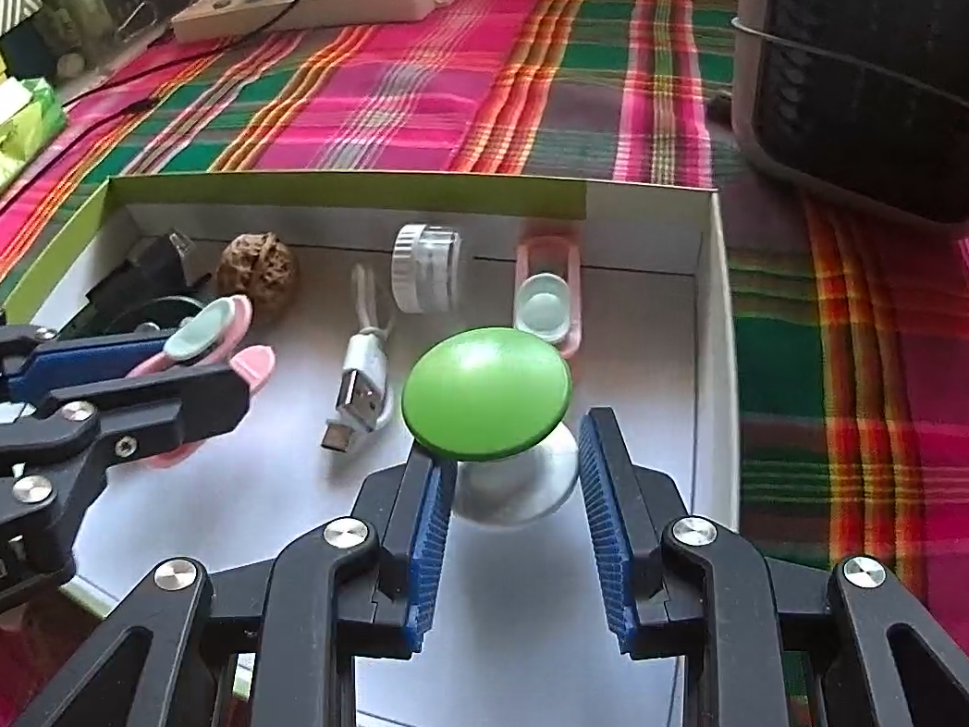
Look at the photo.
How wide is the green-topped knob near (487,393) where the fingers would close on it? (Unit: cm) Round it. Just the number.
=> 3
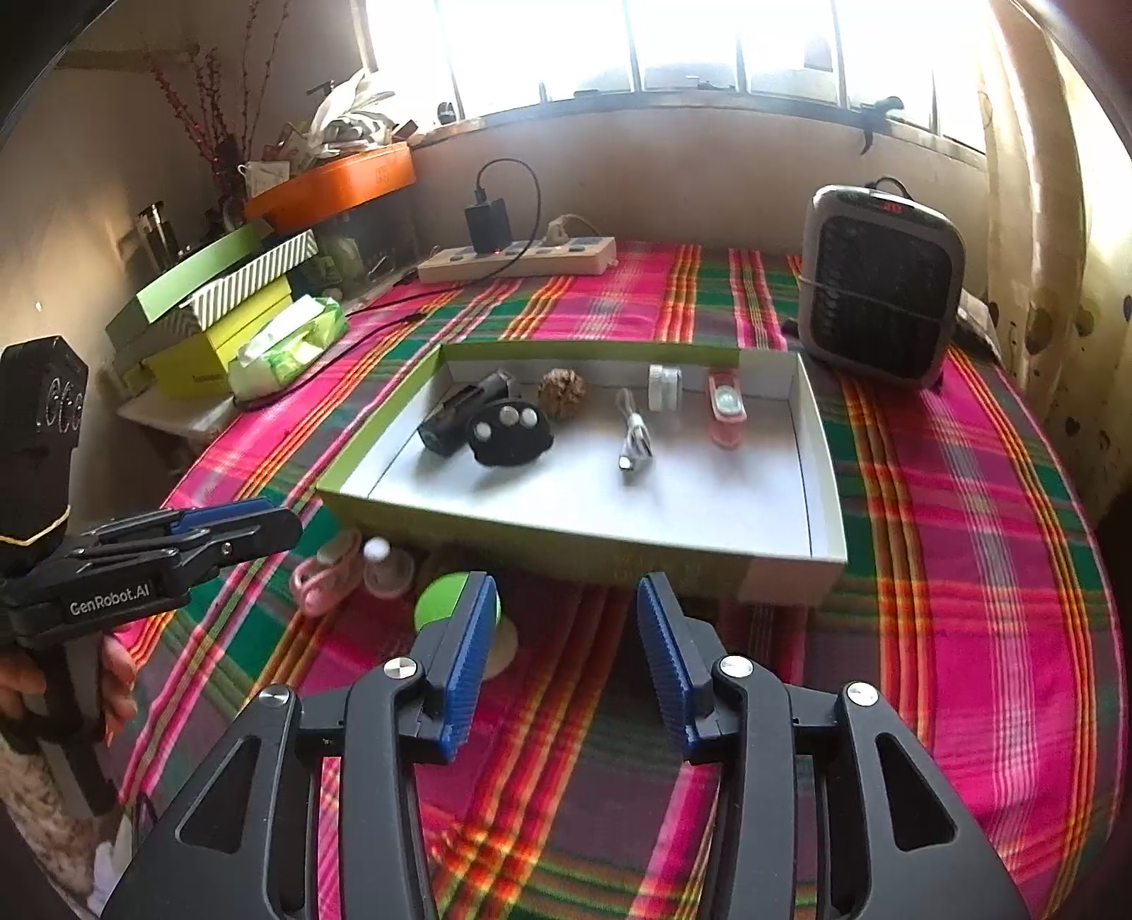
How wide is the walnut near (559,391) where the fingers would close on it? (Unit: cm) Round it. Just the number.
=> 3
